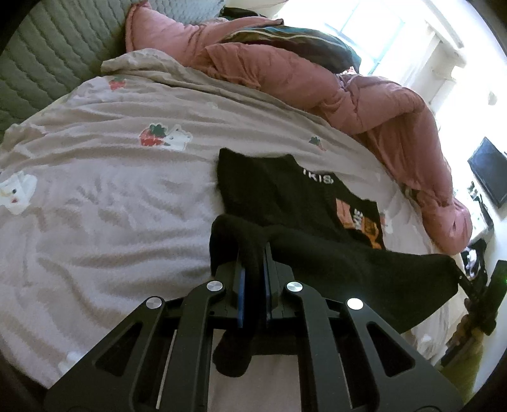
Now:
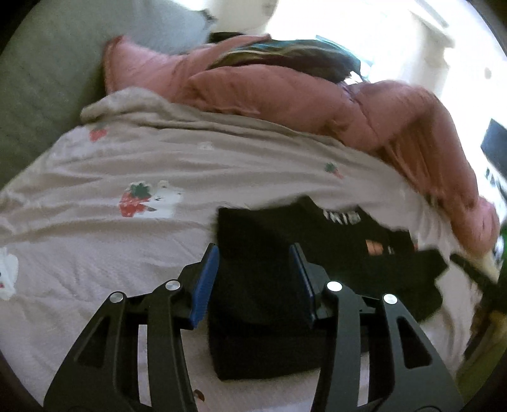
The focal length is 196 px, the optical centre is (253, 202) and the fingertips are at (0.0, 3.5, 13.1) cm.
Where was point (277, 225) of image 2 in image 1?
[265, 169]
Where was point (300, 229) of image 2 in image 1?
[283, 176]
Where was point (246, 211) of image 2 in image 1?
[242, 155]
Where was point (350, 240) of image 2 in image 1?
[322, 195]
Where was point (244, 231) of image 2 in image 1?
[239, 167]
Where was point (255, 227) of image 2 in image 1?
[248, 165]
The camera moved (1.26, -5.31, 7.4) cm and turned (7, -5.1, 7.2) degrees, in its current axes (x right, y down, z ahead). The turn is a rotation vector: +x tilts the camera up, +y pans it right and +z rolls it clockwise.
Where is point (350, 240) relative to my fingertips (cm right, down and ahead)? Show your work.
In image 1: (322, 195)
Lens distortion: too large to triangulate
Depth ≈ 28.9 cm
Right of the camera ≈ 16.0 cm
Down from the camera ≈ 6.2 cm
From the fingertips = (right, down, depth) − fingertips = (16.0, 6.2, 28.9) − (0.0, 3.5, 13.1) = (16.0, 2.7, 15.8) cm
Would the fingertips close on that exact spot? no
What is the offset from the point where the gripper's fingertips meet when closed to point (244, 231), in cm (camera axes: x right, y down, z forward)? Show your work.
In image 1: (239, 167)
Lens distortion: small
With the camera's turn undone = (239, 167) rotated by (-7, 5.1, -7.2) degrees = (254, 192)
Shift in y = 192 − 231 = -39 px
Pixels from centre = 192 − 202 = -10 px
Depth = (focal length × move down − pixels from centre × move ahead) / shift = (196 × (-5.31) − (-10) × 7.4) / (-39) = (-1040.76 − (-74)) / (-39) = -966.76 / (-39) = 24.8 cm
Right of the camera = (x − centre x) × depth / focal length = (244 − 253) × 24.8 / 196 = -1.1 cm
Down from the camera = (y − centre y) × depth / focal length = (231 − 202) × 24.8 / 196 = 3.7 cm
From the fingertips = (right, down, depth) − fingertips = (-1.1, 3.7, 24.8) − (0.0, 3.5, 13.1) = (-1.1, 0.2, 11.7) cm
Would the fingertips close on that exact spot? no
